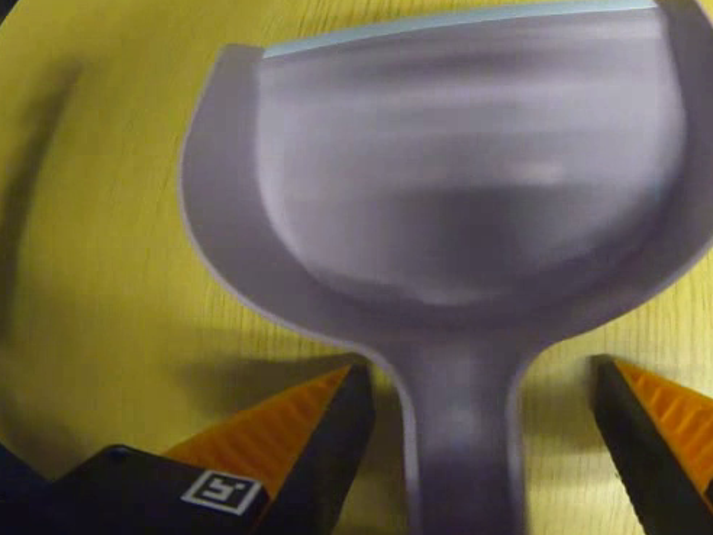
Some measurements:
<question>How far off is the point at 284,84 from whoever took this picture (centimetres)? A rough figure will do.</question>
<answer>19 cm</answer>
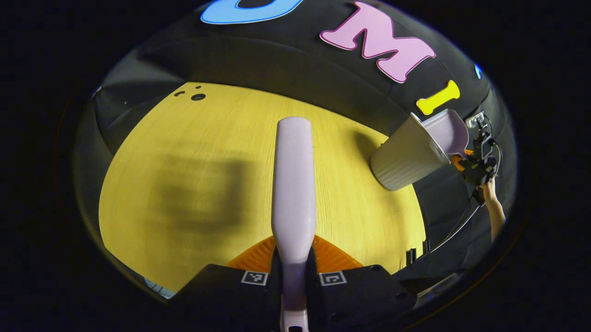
<question>How far off is the point at 292,227 from whoever took this picture (centimetres)? A rough figure will do.</question>
<answer>10 cm</answer>
